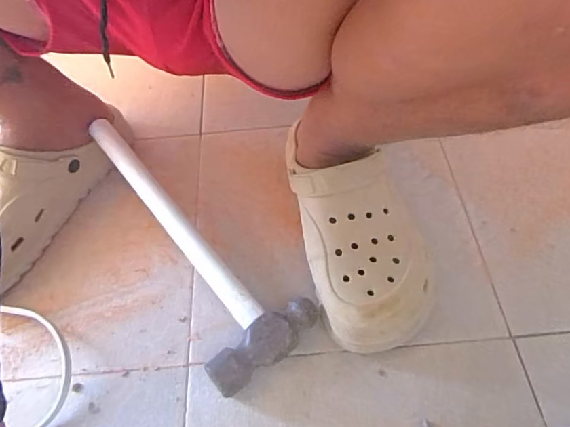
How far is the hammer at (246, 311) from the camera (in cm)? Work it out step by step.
Edge pixels: (89, 125), (314, 324)
Physical size parallel to the image plane ~ 30.8 cm
Size in pixels = sqrt((314 - 89)**2 + (324 - 125)**2) = 300 px
Focal length ~ 450 px
Distance = focal length * physical size / size in pixels = 450 * 30.8 / 300 = 46.2 cm
